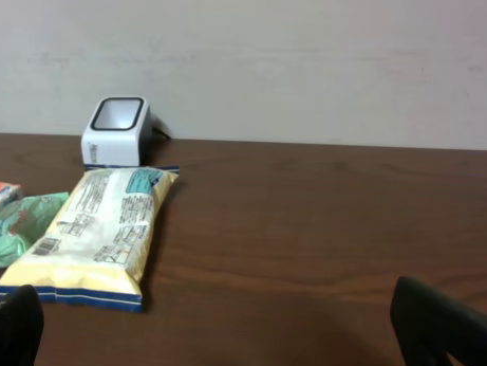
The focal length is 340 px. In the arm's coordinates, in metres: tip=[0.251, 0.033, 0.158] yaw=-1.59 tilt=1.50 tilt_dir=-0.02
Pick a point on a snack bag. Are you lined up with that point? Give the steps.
Snack bag: pixel (82, 264)
Going straight down, the gripper lands: below the image
Error right in the image ≈ -0.118 m
Error up in the image ≈ 0.166 m
Image right, in the arm's axes = (cos(yaw), sin(yaw)) = (cos(-1.59), sin(-1.59)) = (-0.019, -1.000)
Image up, in the arm's axes = (-sin(yaw), cos(yaw)) = (1.000, -0.019)
Move = error right × image right + error up × image up = -0.118 × (-0.019, -1.000) + 0.166 × (1.000, -0.019) = (0.168, 0.115) m
Goal = tip + move = (0.251, 0.033) + (0.168, 0.115) = (0.419, 0.148) m
Distance to move = √(0.168² + 0.115²) = 0.204 m
Lined up (within 0.02 m)? 0.204 ≥ 0.02, so no
